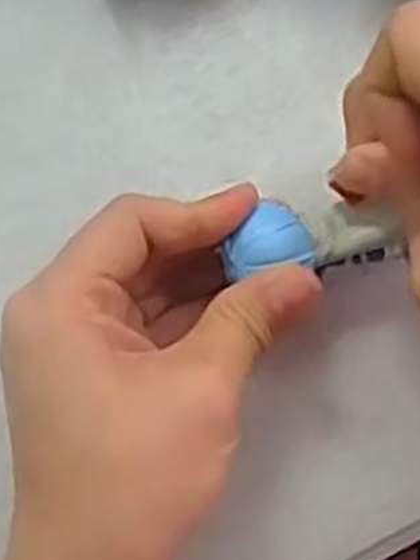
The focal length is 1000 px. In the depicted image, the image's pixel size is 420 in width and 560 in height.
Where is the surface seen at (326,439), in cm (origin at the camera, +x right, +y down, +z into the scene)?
(3.5, 4.8, 30.5)

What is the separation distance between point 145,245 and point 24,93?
0.089 metres

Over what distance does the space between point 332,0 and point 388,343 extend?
115 millimetres

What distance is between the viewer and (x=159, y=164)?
31.8 centimetres

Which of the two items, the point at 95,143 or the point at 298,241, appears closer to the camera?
the point at 298,241

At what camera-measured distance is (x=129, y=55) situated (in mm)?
325

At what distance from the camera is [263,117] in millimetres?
322

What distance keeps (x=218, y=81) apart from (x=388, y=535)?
0.151 m

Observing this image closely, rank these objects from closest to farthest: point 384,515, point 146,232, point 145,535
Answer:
point 145,535, point 146,232, point 384,515

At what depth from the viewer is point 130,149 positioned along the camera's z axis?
319 mm

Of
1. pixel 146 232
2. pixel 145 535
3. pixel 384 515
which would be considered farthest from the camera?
pixel 384 515

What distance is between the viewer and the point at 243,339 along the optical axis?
0.264 m

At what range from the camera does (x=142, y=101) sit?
0.323m

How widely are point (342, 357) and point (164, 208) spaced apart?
7.9 cm

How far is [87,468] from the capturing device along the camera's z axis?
237mm

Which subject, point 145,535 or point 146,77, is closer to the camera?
point 145,535

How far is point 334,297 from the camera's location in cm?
30.7

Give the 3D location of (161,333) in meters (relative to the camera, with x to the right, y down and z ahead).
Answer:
(-0.014, 0.016, 0.295)

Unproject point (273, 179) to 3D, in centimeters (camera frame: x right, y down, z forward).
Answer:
(2.0, -3.2, 31.7)

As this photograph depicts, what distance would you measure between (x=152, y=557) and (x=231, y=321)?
0.211ft

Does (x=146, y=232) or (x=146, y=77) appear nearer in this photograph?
(x=146, y=232)

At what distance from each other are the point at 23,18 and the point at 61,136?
0.044 metres

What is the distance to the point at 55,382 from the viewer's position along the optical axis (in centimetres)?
24.2
